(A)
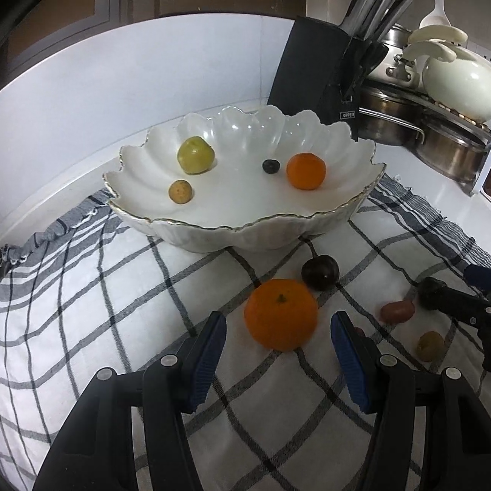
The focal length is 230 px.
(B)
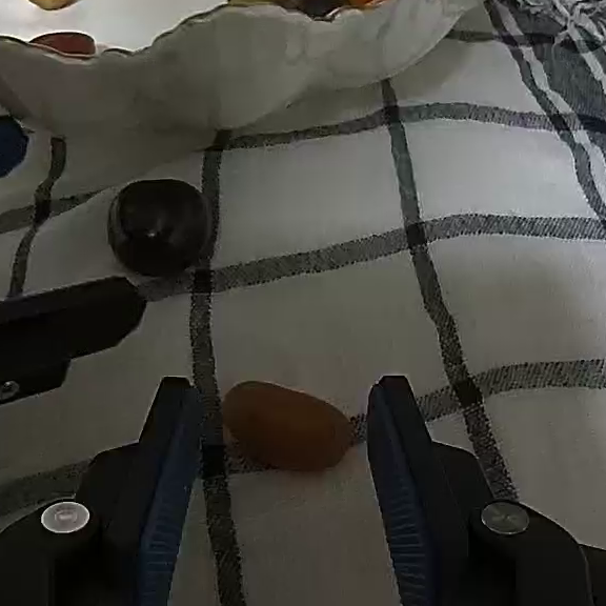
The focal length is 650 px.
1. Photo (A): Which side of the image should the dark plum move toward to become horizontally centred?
left
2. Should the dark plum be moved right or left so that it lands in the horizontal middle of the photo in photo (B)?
right
